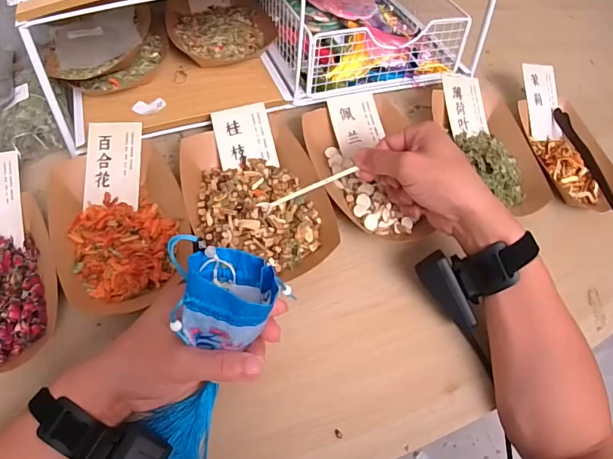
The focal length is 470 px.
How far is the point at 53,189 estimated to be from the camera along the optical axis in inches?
15.09

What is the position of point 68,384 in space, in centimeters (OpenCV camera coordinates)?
(-15.7, 10.7, 27.2)

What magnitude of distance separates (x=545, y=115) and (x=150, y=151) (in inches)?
19.13

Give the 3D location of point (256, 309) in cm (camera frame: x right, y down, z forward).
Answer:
(-2.9, 4.8, 27.6)

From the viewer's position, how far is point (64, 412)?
0.26 meters

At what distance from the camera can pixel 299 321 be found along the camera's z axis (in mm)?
387

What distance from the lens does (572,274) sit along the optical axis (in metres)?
0.44

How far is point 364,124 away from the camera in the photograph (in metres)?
0.48

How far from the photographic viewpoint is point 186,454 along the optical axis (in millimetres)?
316

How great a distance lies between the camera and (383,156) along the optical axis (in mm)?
371

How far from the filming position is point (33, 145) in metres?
0.43

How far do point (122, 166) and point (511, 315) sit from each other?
0.37m

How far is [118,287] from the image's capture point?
1.185ft

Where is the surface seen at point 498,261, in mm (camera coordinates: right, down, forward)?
(148, 25, 334)
